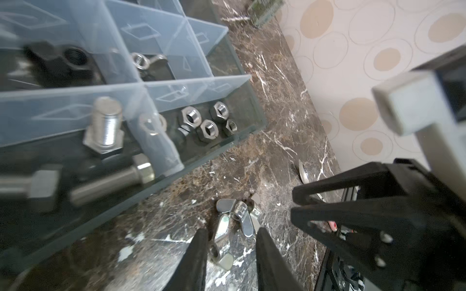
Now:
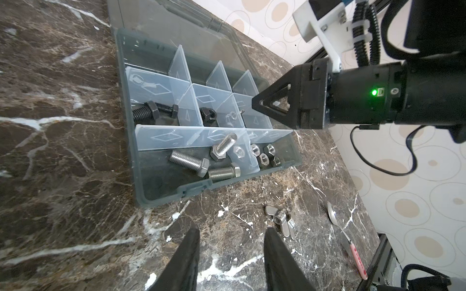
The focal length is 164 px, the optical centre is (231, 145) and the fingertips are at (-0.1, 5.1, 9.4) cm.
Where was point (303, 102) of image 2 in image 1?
out of view
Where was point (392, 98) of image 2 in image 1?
out of view
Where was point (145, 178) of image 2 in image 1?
out of view
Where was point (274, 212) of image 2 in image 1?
[230, 207]
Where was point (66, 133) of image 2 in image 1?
out of view
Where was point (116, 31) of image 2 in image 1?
out of view
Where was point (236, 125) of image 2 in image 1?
[128, 77]
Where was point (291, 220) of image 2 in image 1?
[254, 208]
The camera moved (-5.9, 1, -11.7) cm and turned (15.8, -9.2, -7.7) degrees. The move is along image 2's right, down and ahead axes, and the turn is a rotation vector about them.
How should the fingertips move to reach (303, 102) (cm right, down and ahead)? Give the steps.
In image 1: out of view, so can't triangulate
Depth ≈ 17.8 cm
Right of the camera ≈ 7.8 cm
Down from the camera ≈ -4.3 cm
Offset = (right, down, depth) − fingertips = (7.8, -4.3, 17.8) − (-0.1, 5.1, 9.4) = (7.9, -9.4, 8.4) cm
Would closing now pinch that exact spot? no
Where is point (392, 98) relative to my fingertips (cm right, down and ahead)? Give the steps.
In image 1: out of view, so can't triangulate
Depth ≈ 14.8 cm
Right of the camera ≈ 14.6 cm
Down from the camera ≈ -3.9 cm
Offset = (right, down, depth) − fingertips = (14.6, -3.9, 14.8) − (-0.1, 5.1, 9.4) = (14.7, -9.0, 5.4) cm
Would closing now pinch that exact spot? no
